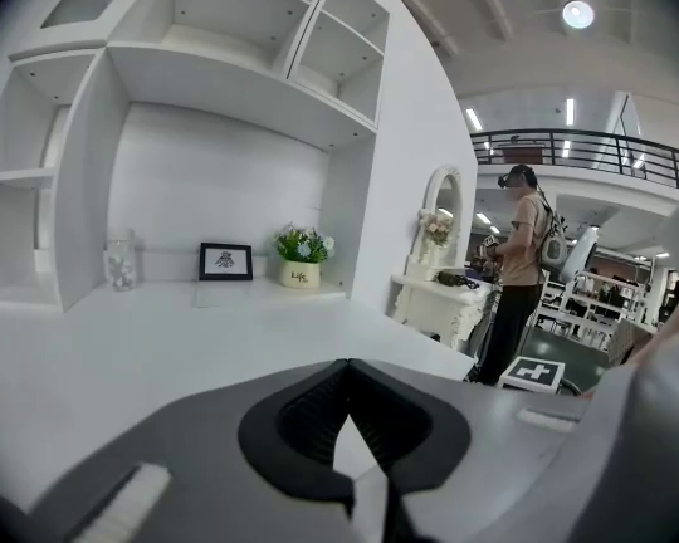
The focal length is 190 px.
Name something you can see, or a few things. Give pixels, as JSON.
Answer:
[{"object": "person", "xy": [524, 269]}]

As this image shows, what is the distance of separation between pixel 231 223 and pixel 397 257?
0.871 metres

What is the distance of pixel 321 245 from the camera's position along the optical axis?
1.699 ft

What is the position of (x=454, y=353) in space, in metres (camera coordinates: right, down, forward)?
(0.226, 0.165, 0.323)

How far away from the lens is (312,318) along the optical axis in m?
0.401

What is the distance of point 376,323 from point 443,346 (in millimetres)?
154

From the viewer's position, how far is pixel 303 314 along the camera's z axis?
41.3cm

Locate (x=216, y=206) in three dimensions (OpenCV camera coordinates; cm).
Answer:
(-36.1, -18.8, 49.1)

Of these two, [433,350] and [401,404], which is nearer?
[401,404]

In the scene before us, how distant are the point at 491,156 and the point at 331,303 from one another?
5.083 metres

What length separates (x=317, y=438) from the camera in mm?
76

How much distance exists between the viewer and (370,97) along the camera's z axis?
17.98 inches

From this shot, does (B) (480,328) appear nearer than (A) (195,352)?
No

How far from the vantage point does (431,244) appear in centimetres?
106.9

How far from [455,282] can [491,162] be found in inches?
170.00

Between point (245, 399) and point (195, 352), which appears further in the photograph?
point (195, 352)

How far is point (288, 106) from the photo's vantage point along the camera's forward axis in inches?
14.97

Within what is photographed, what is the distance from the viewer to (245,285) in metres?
0.495
